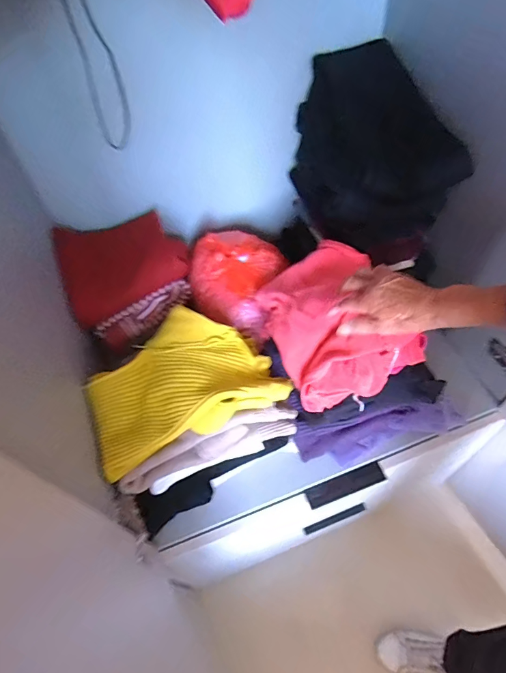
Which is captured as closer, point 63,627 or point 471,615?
point 63,627

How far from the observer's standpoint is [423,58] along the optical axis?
0.79m

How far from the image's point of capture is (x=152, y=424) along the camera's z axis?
0.57 metres

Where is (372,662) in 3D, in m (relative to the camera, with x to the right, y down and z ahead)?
(0.331, 0.904, 1.072)

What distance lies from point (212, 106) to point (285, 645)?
4.457 ft

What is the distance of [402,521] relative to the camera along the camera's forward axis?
4.142ft

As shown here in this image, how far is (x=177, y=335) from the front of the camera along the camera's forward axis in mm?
621

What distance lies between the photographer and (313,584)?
4.013 feet

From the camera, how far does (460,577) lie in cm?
115.3

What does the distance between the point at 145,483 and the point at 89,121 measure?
69.1 cm

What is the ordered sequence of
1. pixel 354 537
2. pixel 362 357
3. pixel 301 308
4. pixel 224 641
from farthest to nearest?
pixel 354 537 > pixel 224 641 > pixel 301 308 > pixel 362 357

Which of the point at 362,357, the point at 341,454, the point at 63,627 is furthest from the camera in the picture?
the point at 341,454

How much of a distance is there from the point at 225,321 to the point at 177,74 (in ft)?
1.58

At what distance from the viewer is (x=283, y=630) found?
1094mm

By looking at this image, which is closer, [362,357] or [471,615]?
[362,357]

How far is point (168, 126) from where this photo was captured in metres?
0.82

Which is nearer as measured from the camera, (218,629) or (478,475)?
(478,475)

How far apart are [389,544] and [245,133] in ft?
4.18

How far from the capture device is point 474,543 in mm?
1158

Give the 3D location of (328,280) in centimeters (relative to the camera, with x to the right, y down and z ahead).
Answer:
(13.3, -9.8, 68.0)

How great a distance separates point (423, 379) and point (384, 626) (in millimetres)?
973

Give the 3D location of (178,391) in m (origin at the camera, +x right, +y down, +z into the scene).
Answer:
(-0.113, 0.083, 0.590)

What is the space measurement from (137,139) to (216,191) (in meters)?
0.20
